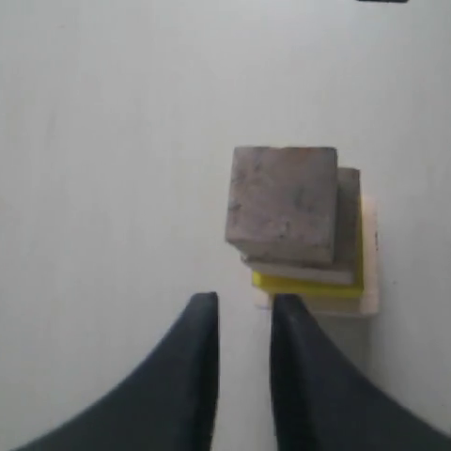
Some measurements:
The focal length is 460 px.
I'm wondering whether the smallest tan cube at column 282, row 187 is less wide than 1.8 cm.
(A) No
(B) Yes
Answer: (A) No
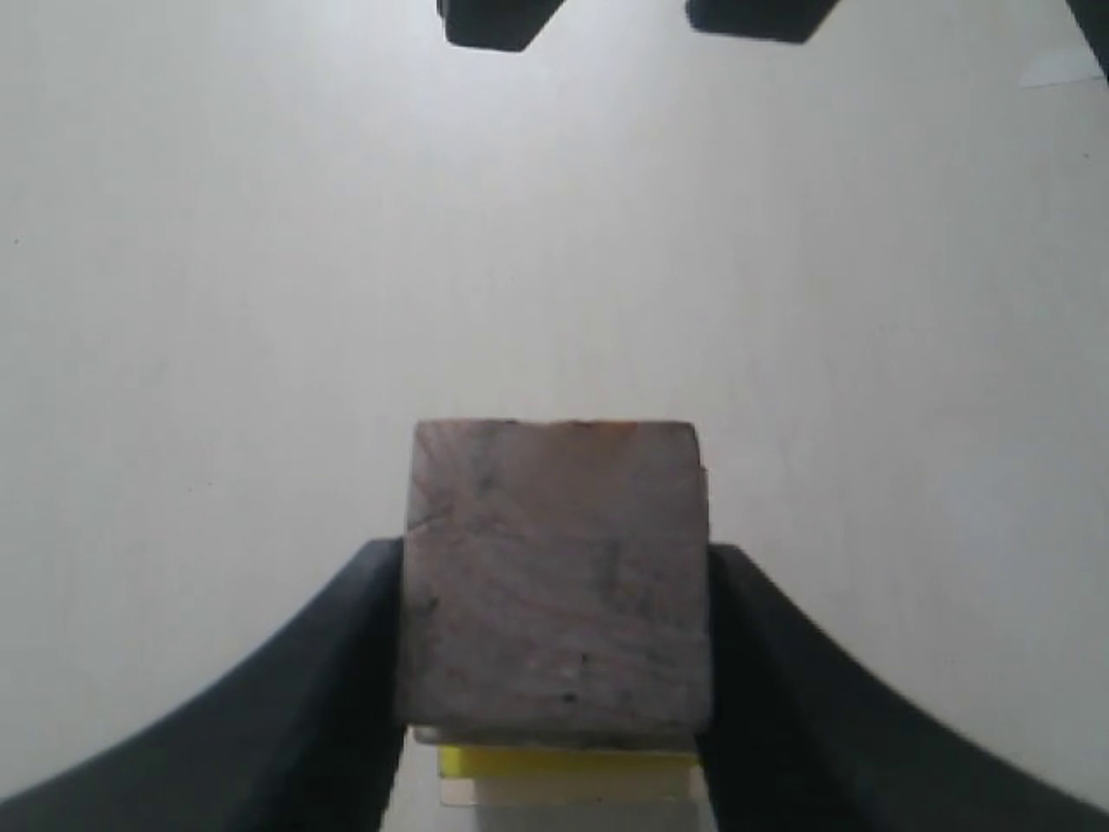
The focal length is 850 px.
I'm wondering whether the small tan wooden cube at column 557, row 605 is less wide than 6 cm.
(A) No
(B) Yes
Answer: (B) Yes
